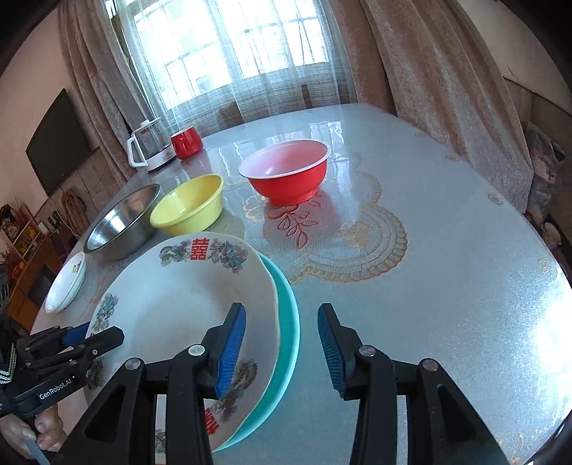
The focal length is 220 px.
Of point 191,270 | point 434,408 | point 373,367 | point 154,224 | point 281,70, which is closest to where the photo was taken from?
point 434,408

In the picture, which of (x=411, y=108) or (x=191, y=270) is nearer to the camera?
(x=191, y=270)

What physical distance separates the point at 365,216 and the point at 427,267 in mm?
87

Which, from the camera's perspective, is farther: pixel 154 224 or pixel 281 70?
pixel 281 70

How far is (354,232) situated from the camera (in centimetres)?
20.8

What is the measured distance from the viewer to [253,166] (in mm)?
277

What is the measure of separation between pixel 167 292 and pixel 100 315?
84 mm

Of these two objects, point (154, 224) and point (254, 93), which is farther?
point (254, 93)

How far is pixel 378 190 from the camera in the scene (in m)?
0.25

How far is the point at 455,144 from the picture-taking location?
60.2 centimetres

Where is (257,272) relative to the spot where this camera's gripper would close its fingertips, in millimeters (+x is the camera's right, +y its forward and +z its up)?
(-18, 23, 20)

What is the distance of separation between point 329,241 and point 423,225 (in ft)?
0.33

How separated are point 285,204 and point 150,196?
0.26 meters

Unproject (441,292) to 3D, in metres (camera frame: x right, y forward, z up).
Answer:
(0.128, 0.139, -0.034)

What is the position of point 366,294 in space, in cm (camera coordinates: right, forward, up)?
(6.6, 16.0, -3.5)

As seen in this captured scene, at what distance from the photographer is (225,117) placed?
0.98 meters

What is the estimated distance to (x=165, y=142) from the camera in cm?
64.9

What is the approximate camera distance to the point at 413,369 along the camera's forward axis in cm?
6.6

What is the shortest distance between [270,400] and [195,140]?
2.293 ft

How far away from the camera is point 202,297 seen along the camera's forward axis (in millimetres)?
183

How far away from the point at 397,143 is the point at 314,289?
1.108ft

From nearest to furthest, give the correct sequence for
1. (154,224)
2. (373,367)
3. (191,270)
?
(373,367) → (191,270) → (154,224)

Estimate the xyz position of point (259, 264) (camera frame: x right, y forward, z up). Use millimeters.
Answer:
(-15, 154, -11)

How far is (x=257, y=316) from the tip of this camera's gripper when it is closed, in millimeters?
18

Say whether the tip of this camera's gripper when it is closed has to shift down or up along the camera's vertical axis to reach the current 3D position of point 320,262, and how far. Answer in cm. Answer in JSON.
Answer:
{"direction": "up", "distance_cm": 2.5}

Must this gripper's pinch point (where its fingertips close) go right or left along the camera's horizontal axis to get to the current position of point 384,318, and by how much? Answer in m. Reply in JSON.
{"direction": "right", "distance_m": 0.074}

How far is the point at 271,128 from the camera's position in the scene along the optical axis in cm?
58.1
